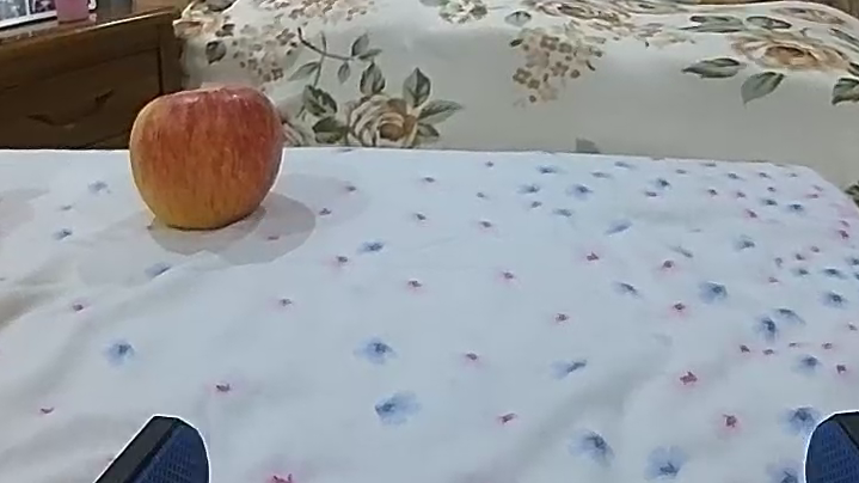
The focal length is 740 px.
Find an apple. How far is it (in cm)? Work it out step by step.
Pixel: (204, 157)
Edges: (207, 87), (207, 230)
Size in the image = 230 - 87 = 143 px
Real size ≈ 7.9 cm
Distance from the camera = focal length × real size / size in the image = 740 × 7.9 / 143 = 40.9 cm
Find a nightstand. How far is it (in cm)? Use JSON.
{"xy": [41, 83], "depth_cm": 113.3}
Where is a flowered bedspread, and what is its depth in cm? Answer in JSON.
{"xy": [417, 381], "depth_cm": 27.7}
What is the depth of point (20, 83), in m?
1.096
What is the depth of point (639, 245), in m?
0.392
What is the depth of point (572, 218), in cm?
42.3
